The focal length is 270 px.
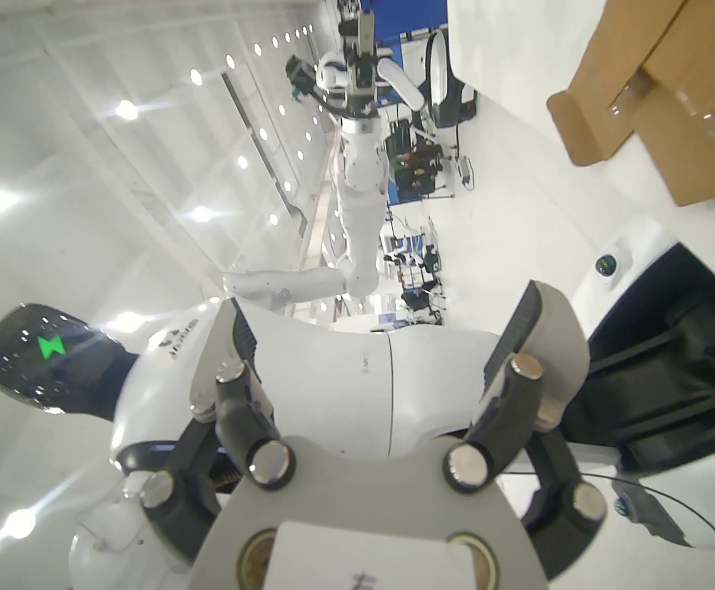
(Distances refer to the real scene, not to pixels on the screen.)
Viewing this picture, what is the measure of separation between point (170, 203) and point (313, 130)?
465.1 cm

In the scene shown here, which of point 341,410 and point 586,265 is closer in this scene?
point 341,410

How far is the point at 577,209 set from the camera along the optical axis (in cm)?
122.4

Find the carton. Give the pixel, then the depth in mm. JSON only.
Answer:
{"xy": [632, 83], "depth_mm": 168}

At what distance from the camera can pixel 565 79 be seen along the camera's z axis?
23.6cm

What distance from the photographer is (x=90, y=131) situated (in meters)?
3.35

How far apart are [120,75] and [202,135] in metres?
1.54

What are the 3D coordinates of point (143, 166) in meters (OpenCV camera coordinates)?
(-3.677, -1.837, 4.057)

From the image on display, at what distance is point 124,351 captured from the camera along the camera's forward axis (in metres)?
0.47

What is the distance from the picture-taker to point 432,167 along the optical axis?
176.02 inches

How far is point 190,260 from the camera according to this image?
481.3 centimetres

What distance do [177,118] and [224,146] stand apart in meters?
1.01

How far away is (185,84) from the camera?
4.51 m

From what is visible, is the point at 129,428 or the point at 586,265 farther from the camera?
the point at 586,265

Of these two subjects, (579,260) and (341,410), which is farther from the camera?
(579,260)

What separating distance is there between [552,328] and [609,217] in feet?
4.40

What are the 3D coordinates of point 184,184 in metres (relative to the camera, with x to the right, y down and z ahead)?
(-3.409, -1.749, 4.715)

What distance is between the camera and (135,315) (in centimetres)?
394.6
